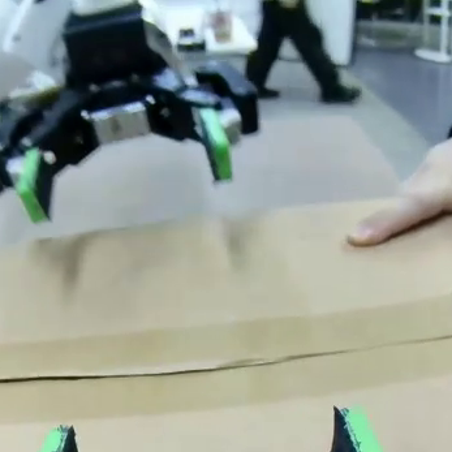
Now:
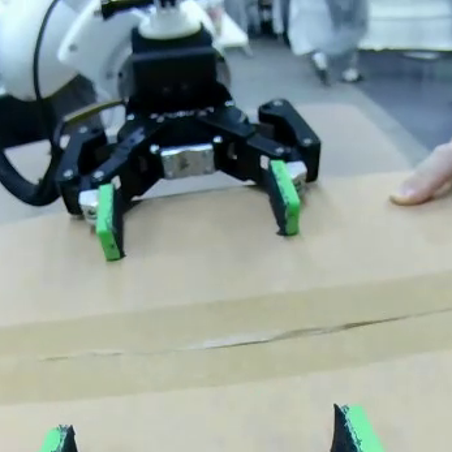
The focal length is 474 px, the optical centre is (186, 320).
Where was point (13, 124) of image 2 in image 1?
hidden
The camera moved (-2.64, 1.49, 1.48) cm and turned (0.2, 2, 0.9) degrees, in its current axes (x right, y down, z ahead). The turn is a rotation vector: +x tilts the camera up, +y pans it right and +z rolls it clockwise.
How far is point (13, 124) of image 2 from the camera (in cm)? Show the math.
In image 1: hidden, so can't triangulate
Depth ≈ 145.8 cm
